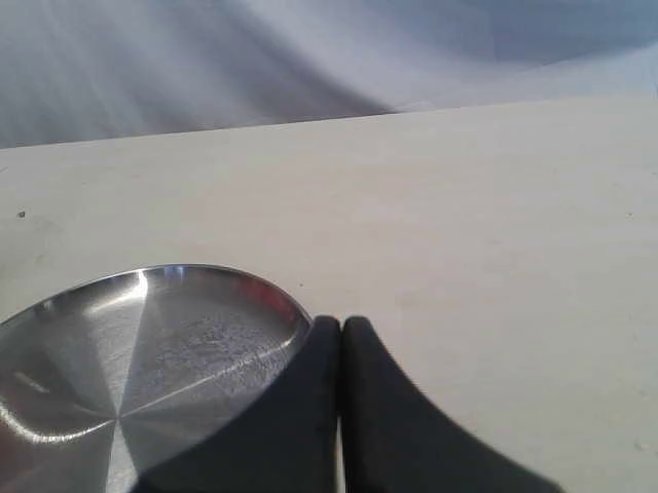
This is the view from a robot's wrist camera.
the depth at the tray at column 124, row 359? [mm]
324 mm

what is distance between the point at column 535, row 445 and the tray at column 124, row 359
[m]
0.245 m

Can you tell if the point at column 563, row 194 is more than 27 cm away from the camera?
yes

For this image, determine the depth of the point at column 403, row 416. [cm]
7.4 cm

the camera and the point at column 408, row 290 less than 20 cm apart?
no

